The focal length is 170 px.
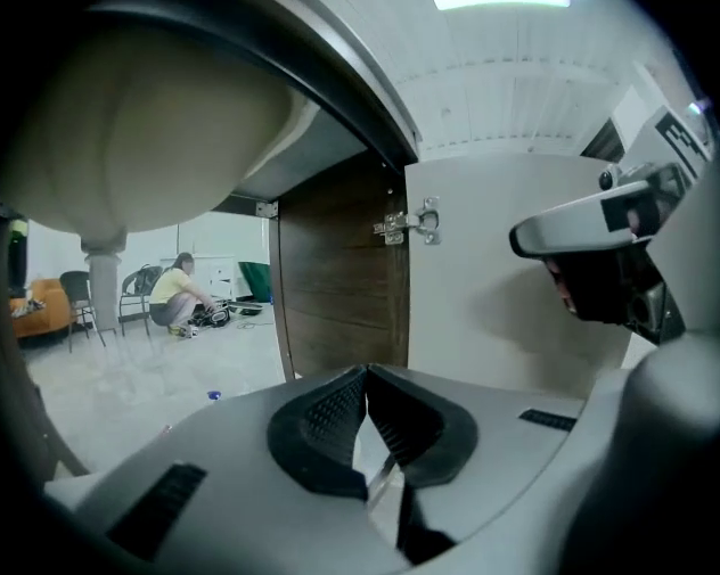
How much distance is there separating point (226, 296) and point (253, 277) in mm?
499

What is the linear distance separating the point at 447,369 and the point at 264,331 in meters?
1.501

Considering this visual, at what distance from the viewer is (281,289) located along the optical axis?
0.497m

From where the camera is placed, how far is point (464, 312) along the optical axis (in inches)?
8.71

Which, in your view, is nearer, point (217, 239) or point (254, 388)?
point (254, 388)

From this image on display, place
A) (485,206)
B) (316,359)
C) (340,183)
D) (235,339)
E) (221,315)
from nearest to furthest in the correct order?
(485,206) → (340,183) → (316,359) → (235,339) → (221,315)

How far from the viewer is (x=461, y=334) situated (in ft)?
0.742

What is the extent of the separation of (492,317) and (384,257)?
0.188 meters

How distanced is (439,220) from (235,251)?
3377mm

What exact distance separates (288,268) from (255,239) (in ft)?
10.474

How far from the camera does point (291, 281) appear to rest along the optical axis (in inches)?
18.07

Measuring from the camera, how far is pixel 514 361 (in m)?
0.186

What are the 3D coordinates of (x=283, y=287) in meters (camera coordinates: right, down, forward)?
(-0.231, 0.001, 0.491)

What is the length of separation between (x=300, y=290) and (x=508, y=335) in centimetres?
44.4

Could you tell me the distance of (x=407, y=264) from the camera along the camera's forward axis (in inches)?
10.38

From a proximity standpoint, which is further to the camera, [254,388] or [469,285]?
[254,388]

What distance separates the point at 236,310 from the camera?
1672 millimetres

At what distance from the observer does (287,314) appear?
497 mm

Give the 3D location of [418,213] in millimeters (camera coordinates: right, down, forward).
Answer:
(83, -105, 225)

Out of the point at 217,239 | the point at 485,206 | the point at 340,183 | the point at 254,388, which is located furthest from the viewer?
the point at 217,239

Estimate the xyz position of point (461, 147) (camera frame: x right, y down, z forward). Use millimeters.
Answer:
(1934, -2654, 2415)

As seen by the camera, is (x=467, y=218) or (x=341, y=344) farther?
(x=341, y=344)

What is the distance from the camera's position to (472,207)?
19.4 cm
